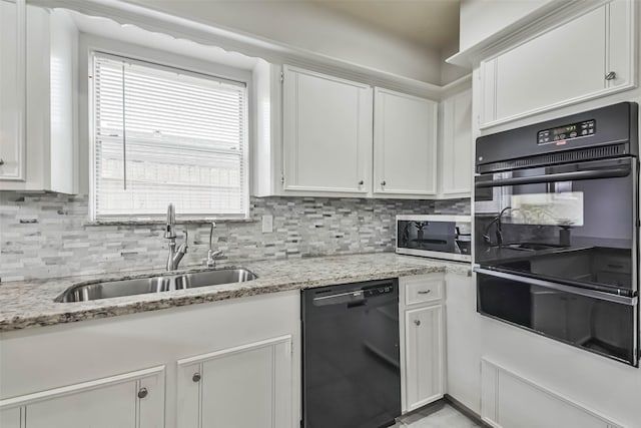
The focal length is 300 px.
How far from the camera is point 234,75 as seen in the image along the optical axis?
2.01 meters

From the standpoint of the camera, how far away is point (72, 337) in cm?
105

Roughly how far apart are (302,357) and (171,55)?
1.92m

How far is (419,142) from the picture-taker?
2.38m

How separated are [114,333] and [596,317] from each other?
1932 mm

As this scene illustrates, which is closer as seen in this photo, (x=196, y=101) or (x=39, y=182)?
(x=39, y=182)

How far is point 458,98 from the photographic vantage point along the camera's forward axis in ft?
7.63

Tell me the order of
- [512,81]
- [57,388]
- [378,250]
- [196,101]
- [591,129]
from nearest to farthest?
1. [57,388]
2. [591,129]
3. [512,81]
4. [196,101]
5. [378,250]

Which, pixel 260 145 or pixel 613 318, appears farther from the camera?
pixel 260 145

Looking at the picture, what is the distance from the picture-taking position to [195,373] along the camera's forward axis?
123cm

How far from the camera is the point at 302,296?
147 centimetres

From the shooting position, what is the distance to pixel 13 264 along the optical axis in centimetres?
146

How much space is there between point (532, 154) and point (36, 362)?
222 centimetres

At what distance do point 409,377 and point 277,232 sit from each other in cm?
125

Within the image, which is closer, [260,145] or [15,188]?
[15,188]

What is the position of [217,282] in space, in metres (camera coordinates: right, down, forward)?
(-0.62, 0.41, 1.78)

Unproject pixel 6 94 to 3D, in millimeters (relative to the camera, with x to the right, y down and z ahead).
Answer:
(-1310, -497, 1230)

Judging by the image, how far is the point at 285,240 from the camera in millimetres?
2166

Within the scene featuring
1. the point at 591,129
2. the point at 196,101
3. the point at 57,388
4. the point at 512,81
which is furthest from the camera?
the point at 196,101

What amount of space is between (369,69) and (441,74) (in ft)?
3.10

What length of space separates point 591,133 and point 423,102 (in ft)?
4.27

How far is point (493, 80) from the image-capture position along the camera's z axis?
1704 millimetres

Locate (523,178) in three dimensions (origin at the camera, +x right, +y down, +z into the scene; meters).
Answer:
(1.01, -0.18, 1.47)
